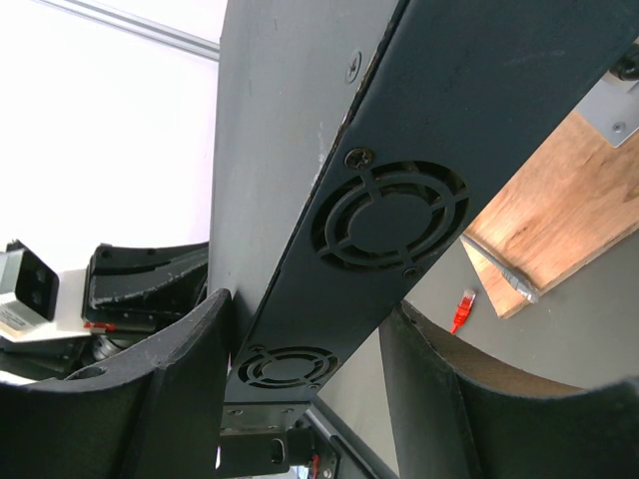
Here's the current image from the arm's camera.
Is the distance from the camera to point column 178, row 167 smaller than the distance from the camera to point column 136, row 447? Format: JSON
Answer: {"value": false}
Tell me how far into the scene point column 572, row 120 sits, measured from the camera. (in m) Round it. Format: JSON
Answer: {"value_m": 0.35}
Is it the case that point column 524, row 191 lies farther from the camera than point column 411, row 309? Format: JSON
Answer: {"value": true}
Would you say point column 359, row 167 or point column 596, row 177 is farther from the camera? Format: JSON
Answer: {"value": "point column 596, row 177"}
